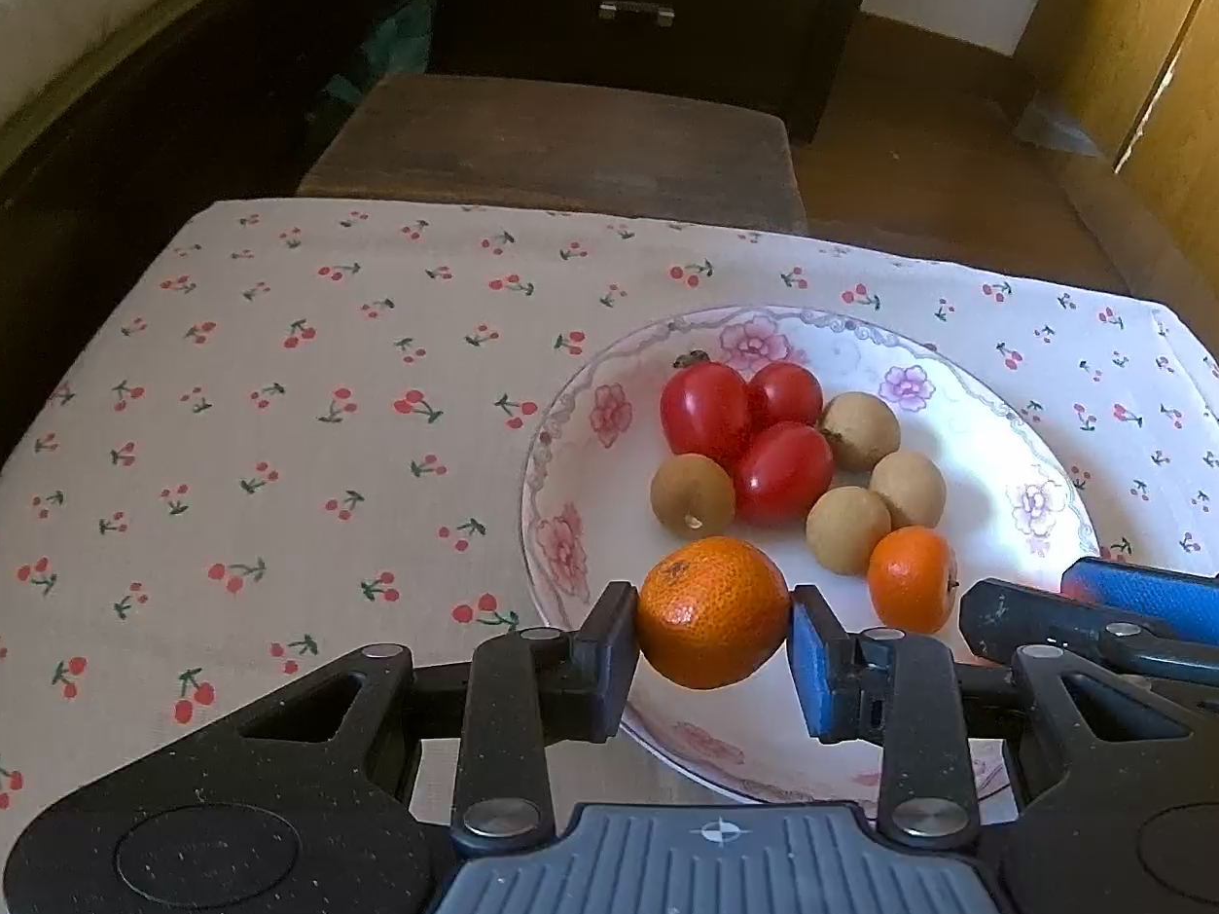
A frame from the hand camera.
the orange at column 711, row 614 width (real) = 2.9 centimetres
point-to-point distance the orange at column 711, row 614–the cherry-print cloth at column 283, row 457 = 16.8 centimetres
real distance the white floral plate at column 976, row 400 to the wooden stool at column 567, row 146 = 26.1 centimetres
